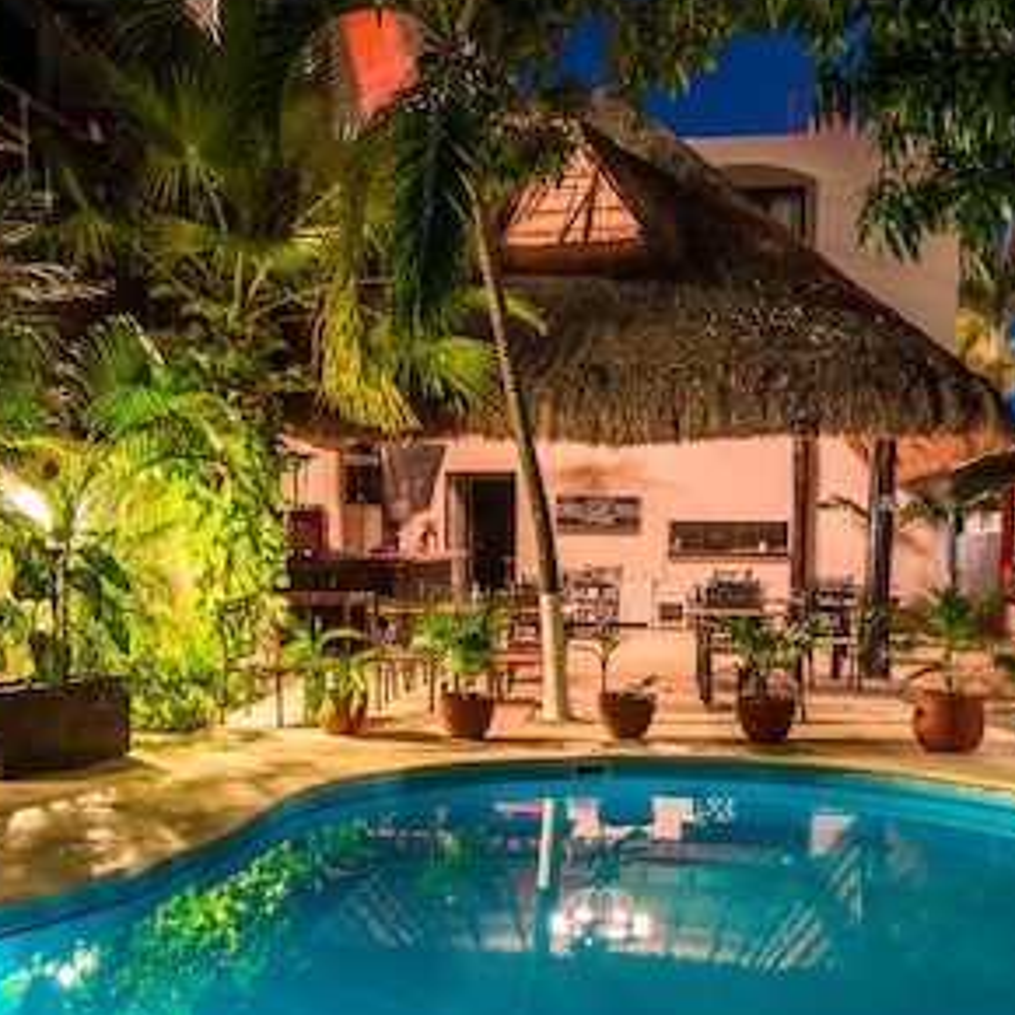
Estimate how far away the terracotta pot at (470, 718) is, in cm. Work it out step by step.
Endpoints: (437, 710), (495, 710)
Real span ~ 34.5 cm
Span in the image = 495 - 437 = 58 px
Focal length ~ 1420 px
Distance from the camera = focal length * real span / span in the image = 1420 * 34.5 / 58 = 844.7 cm
